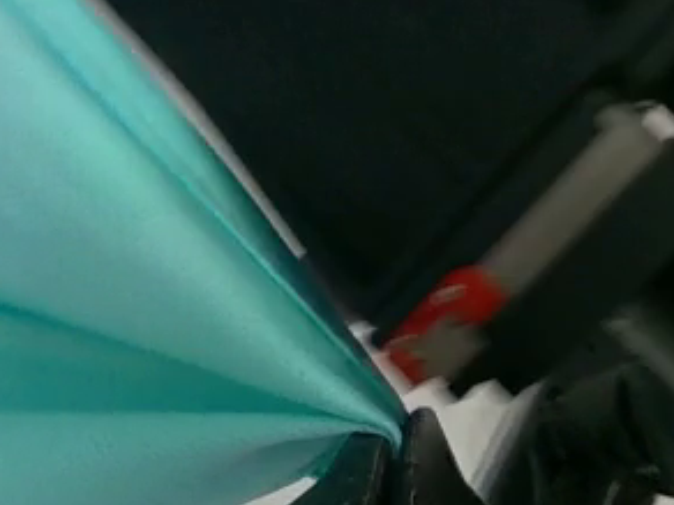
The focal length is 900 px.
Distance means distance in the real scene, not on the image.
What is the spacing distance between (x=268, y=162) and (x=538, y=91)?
1.81 inches

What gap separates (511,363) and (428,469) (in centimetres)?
1.8

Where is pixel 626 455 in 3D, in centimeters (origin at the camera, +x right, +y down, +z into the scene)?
(15.8, 11.1, 47.1)

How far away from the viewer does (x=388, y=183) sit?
5.17 inches

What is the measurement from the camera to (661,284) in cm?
11.9

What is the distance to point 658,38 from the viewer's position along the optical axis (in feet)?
0.349

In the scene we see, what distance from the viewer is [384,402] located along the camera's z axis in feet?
0.464

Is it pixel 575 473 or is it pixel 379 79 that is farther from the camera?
pixel 575 473

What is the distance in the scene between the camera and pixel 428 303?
0.121 metres

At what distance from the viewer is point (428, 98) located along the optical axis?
128 mm

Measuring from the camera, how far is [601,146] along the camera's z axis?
0.358ft

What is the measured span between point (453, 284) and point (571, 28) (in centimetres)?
3.7

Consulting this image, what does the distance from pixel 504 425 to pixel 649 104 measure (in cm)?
41.3

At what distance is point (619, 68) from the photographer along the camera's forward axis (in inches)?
4.27

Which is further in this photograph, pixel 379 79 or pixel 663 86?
pixel 379 79

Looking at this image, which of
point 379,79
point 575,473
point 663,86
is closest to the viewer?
point 663,86

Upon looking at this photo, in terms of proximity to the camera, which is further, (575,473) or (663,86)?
(575,473)

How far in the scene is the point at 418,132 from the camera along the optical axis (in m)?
0.129

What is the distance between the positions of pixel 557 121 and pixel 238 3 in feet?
0.197

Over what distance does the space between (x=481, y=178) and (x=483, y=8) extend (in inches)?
0.93

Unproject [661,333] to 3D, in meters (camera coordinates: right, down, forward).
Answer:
(0.046, 0.011, 0.124)

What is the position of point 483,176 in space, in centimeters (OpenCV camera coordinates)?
(2.0, -1.0, 12.1)

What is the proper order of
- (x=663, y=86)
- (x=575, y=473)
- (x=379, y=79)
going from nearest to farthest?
1. (x=663, y=86)
2. (x=379, y=79)
3. (x=575, y=473)
